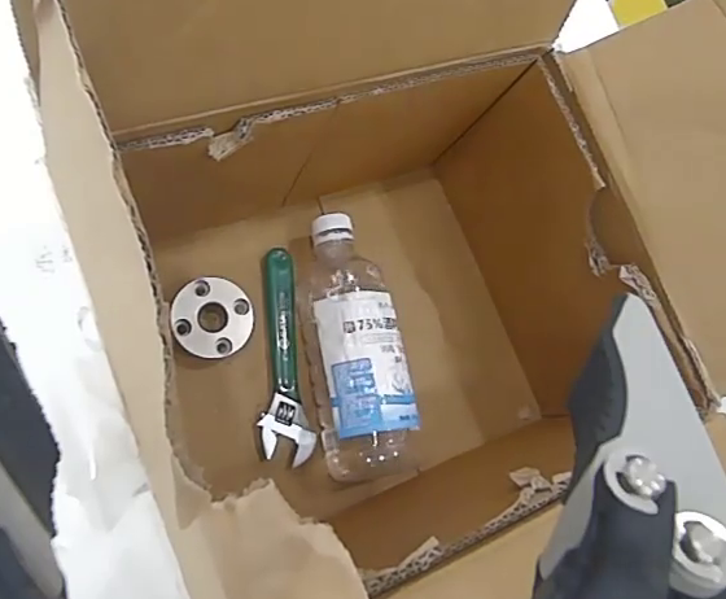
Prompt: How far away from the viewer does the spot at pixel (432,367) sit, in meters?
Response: 0.485m

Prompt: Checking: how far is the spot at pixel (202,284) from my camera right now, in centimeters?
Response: 43.4cm

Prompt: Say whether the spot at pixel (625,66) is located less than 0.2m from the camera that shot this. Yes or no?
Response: No

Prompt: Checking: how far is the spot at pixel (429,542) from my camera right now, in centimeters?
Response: 31.0cm

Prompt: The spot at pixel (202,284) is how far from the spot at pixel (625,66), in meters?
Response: 0.310m

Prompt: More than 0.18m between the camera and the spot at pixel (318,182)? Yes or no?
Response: Yes

